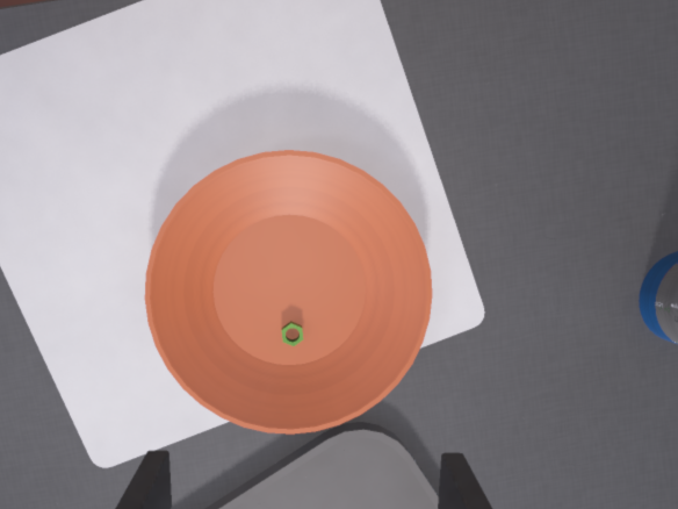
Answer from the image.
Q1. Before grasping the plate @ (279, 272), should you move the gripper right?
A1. no

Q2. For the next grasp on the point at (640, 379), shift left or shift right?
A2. right

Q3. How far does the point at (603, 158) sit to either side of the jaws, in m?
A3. right 0.187 meters

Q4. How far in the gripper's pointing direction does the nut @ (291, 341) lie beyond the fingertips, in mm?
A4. ~151 millimeters

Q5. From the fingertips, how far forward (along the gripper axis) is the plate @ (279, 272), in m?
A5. ~0.158 meters

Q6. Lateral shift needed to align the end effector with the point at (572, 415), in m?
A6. right 0.179 meters

